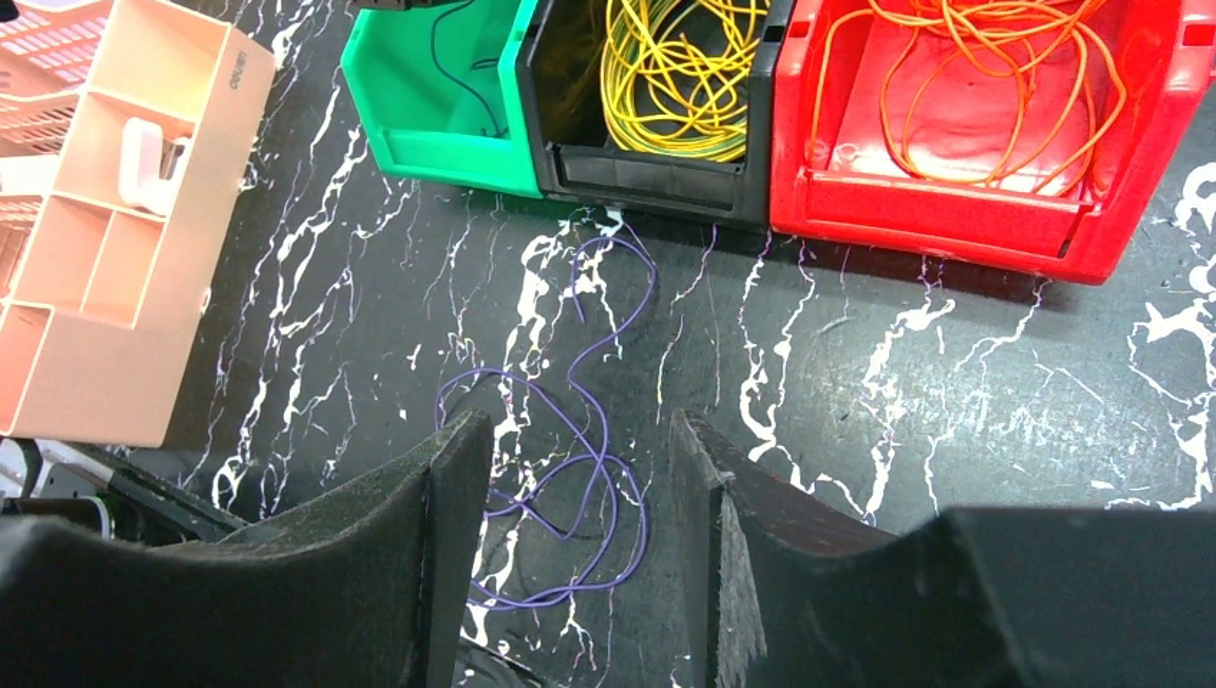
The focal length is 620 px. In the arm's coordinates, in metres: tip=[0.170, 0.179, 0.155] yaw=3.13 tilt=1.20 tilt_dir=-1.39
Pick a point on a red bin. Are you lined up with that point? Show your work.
Red bin: pixel (932, 230)
Where the gripper would land, going straight down: (733, 470)
Error right in the image ≈ 0.090 m
Error up in the image ≈ 0.081 m
Image right, in the arm's axes = (cos(yaw), sin(yaw)) = (cos(3.13), sin(3.13)) = (-1.000, 0.012)
Image up, in the arm's axes = (-sin(yaw), cos(yaw)) = (-0.012, -1.000)
Move = error right * image right + error up * image up = 0.090 * (-1.000, 0.012) + 0.081 * (-0.012, -1.000) = (-0.091, -0.080) m
New position = tip + move = (0.170, 0.179) + (-0.091, -0.080) = (0.079, 0.099) m
Length of the move = sqrt((-0.091)^2 + (-0.080)^2) = 0.121 m
Lined up (within 0.02 m)? 0.121 >= 0.02, so no
